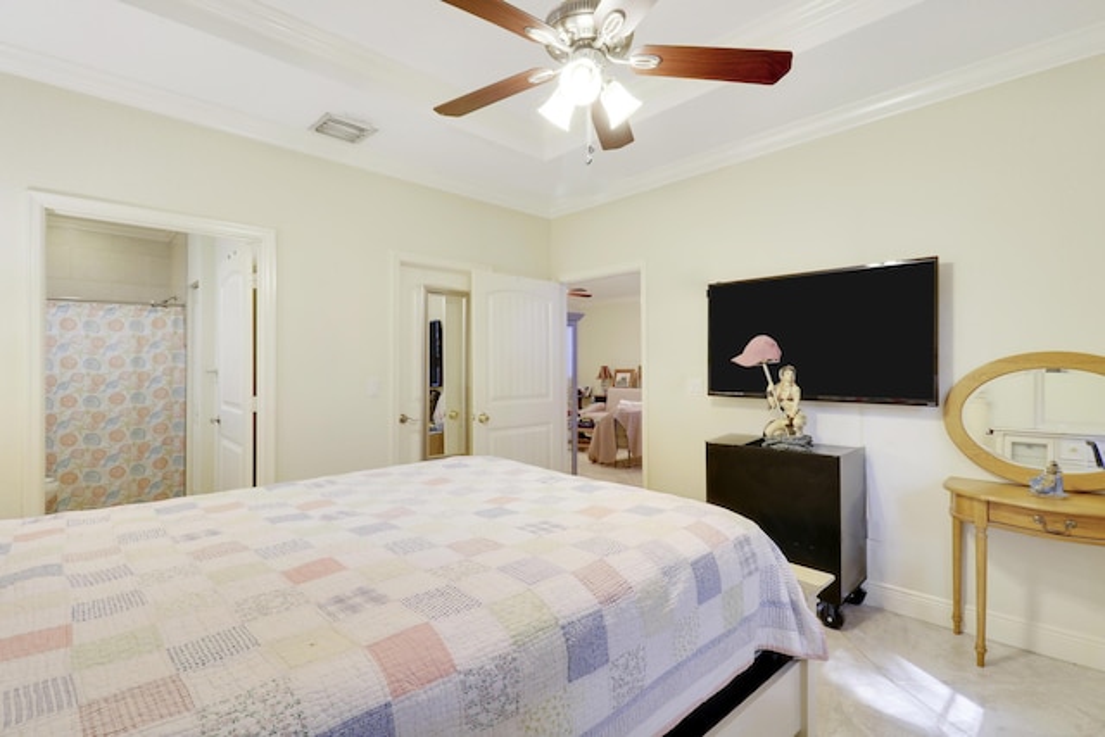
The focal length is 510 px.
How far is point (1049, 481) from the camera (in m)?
2.08
